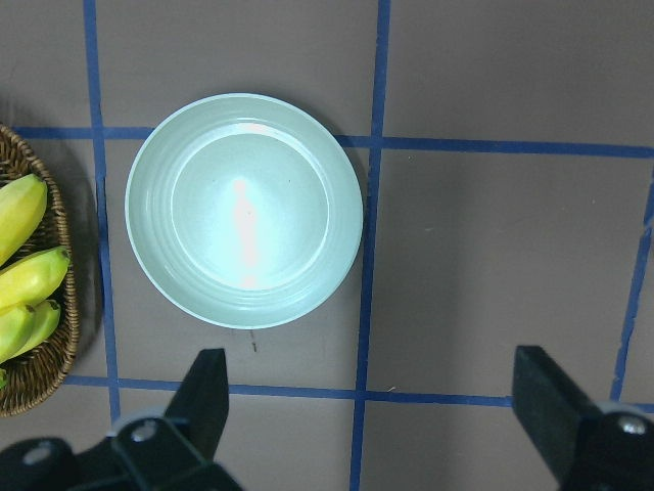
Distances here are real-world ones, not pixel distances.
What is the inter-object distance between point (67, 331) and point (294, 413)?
0.218 m

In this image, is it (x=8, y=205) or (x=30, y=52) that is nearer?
(x=8, y=205)

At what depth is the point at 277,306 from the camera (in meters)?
0.420

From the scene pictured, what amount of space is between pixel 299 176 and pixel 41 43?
242 mm

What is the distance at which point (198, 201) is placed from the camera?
41.3 cm

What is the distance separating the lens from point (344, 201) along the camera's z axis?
400 mm

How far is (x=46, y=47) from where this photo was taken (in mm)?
397

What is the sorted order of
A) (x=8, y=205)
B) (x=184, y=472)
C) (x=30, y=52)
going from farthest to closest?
1. (x=30, y=52)
2. (x=8, y=205)
3. (x=184, y=472)

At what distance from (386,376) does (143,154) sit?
0.956ft

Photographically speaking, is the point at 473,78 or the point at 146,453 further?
the point at 473,78

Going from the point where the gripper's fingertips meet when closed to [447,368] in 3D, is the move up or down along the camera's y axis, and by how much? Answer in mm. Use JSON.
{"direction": "down", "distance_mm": 78}

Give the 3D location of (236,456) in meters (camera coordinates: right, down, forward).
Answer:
(-0.098, 0.212, 0.476)

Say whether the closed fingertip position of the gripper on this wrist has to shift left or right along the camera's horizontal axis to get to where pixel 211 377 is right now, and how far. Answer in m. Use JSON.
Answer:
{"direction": "left", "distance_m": 0.044}

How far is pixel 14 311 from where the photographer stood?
1.208ft

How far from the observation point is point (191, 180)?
0.409m

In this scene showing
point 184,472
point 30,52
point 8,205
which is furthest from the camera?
point 30,52

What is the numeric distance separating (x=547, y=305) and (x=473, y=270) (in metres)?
0.075

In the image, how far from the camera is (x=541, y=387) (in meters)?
0.126

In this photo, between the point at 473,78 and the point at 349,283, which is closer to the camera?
the point at 473,78

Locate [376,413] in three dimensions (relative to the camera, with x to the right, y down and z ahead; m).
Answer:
(0.040, 0.164, 0.460)

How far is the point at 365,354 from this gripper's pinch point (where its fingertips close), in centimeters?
29.6

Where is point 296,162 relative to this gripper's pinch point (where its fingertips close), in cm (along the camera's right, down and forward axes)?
(-4.4, -10.8, 24.5)

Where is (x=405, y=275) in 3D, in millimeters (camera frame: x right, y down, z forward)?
(63, 29, 429)

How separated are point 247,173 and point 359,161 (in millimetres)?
96

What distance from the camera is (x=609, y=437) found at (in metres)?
0.097

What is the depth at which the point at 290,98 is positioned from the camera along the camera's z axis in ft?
1.311

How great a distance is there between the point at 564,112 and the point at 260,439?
1.338 ft
